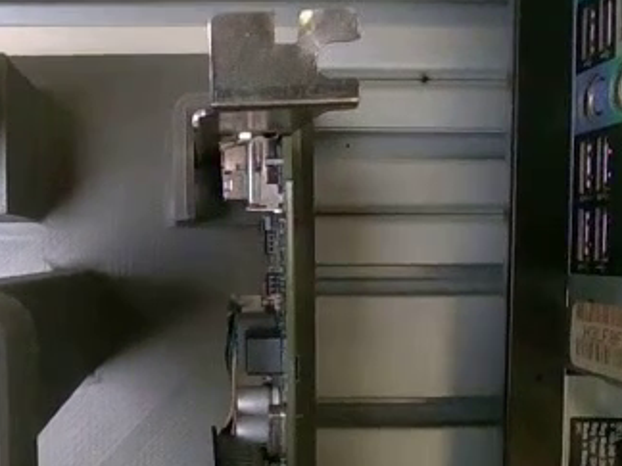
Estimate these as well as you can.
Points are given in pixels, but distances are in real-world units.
[request] Length of the straight line joining point (477, 265) and point (488, 365)?
[reply] 2.9 centimeters
[request] From the camera, how far is point (110, 451)?
[reply] 20.9 centimeters
[request] Along the viewing direction, how far away is point (488, 365)?
[reply] 22.9 centimeters
[request] which is deeper point (617, 52) or point (477, 265)
[reply] point (477, 265)
[request] Can you tell if point (442, 175) is more than 50 centimeters away from the camera?
[reply] nope
[request] Work out how far point (503, 392) is from the camera's viewpoint.
[reply] 21.5 centimeters
